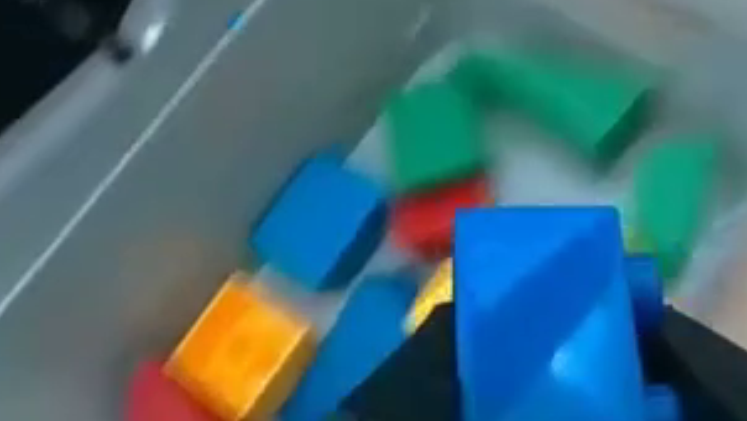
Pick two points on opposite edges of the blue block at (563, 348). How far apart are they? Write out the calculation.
True span ≈ 1.9 cm
Edges: (455, 355), (635, 344)
Span in pixels = √((635 − 455)² + (355 − 344)²) = 180 px
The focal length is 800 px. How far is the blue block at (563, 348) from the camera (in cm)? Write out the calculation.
Depth = focal length × true span / span in pixels = 800 × 1.9 / 180 = 8.4 cm
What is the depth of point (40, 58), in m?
1.23
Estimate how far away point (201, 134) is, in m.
0.22
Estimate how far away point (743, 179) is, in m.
0.24
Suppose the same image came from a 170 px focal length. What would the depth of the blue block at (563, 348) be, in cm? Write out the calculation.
Depth = focal length × true span / span in pixels = 170 × 1.9 / 180 = 1.8 cm
